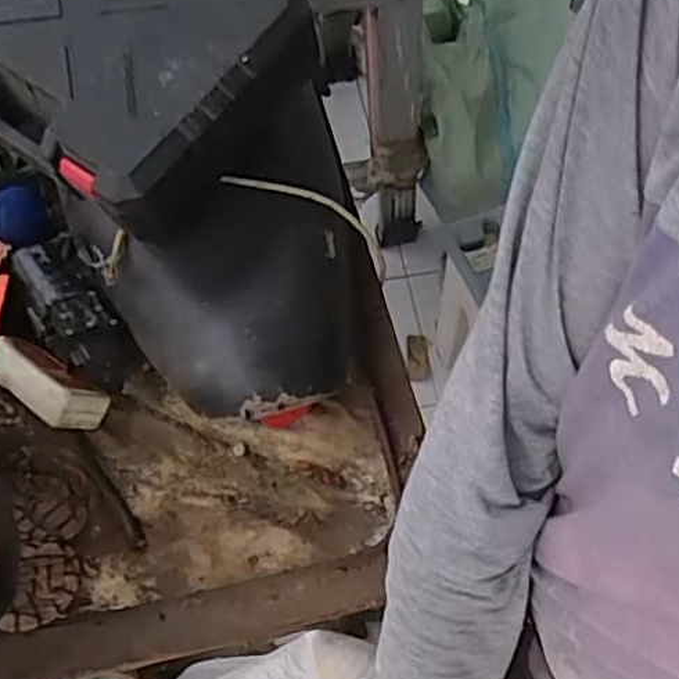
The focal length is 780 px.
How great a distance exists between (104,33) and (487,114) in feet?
2.87

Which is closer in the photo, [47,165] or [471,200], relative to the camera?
[47,165]

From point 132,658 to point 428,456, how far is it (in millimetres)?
346

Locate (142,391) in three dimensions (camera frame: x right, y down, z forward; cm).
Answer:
(-17.8, 4.8, 71.1)

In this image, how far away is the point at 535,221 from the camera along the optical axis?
30.3cm

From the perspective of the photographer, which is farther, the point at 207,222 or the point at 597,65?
the point at 207,222

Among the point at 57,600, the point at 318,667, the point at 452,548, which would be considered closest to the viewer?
the point at 452,548

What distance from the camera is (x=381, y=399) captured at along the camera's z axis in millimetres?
711

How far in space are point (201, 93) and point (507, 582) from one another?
44.9 cm

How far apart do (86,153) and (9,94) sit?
12.9 centimetres

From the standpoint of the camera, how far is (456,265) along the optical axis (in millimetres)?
1232

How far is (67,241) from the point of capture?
743 millimetres

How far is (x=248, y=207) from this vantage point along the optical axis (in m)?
0.69

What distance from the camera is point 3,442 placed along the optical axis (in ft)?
2.30

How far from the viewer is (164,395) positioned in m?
0.70

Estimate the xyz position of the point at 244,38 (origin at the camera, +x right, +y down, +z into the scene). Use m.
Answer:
(-0.076, -0.239, 0.661)

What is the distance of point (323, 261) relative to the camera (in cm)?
70.7

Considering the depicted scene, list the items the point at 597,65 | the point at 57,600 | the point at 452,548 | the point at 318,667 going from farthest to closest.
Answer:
1. the point at 318,667
2. the point at 57,600
3. the point at 452,548
4. the point at 597,65

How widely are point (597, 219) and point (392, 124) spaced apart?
121.6 cm

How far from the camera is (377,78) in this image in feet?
4.48

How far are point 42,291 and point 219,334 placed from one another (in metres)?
0.18

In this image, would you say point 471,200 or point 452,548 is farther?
point 471,200

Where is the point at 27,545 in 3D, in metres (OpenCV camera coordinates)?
(-0.257, 0.170, 0.634)
